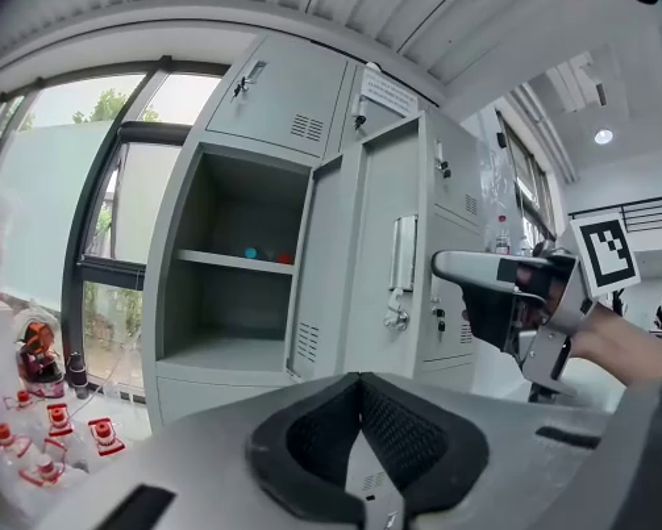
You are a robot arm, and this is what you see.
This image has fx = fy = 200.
**Question:** Say the depth of the door at pixel x=381, y=259. [cm] Digits only.
**Answer:** 24.0

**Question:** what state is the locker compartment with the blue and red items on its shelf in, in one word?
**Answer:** open

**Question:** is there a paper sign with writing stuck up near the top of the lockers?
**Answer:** yes, there's a white sheet with printed text up there.

**Question:** In this photo, does point x=452, y=317 lie less than 30cm from the point the shot was taken from?
**Answer:** No.

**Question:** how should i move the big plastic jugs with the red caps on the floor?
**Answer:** check the caps are tight, then lift each one by its handle and keep it upright.

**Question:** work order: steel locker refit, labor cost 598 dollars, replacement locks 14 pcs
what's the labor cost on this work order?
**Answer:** the labor cost is 598 dollars.

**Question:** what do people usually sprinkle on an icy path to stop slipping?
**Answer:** salt or grit

